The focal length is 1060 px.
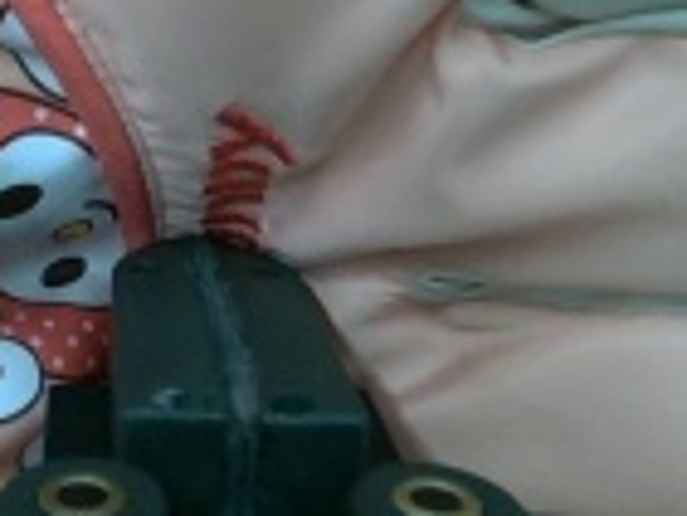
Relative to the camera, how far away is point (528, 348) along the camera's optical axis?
0.364 ft

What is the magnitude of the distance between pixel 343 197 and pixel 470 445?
2.8 centimetres

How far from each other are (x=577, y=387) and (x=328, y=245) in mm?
27

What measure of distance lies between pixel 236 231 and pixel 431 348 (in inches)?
0.91

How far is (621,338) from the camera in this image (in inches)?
4.36

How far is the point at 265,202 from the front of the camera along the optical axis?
0.11m

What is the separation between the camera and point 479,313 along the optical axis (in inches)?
4.56

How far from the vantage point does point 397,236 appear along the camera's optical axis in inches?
4.17

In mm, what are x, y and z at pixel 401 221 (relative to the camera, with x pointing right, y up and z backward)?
(5, 4, -105)

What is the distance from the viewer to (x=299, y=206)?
10.8 cm

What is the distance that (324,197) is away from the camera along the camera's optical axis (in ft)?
0.35

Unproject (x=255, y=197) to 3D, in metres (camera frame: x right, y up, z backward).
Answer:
(-0.009, 0.006, -0.105)

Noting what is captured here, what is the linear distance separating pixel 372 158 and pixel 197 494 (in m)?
0.04

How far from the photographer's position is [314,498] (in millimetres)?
78

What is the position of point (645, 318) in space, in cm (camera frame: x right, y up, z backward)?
(2.8, -0.6, -11.3)

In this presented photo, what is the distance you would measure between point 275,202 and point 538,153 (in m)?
0.03

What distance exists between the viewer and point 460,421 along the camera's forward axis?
4.31 inches
